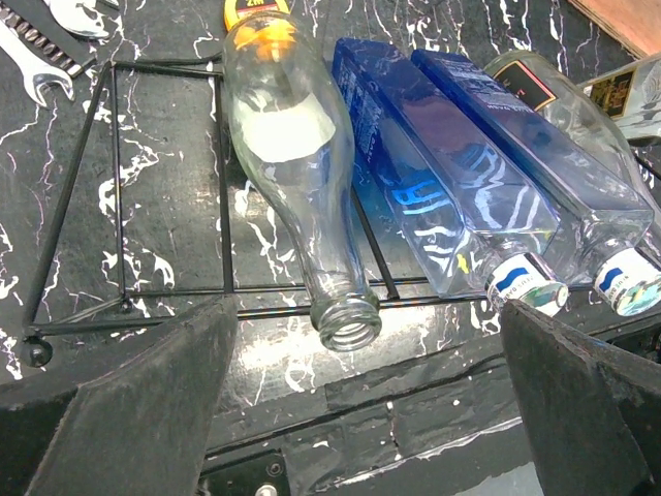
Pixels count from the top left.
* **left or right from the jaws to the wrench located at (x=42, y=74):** left
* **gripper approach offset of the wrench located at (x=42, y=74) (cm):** 25.0
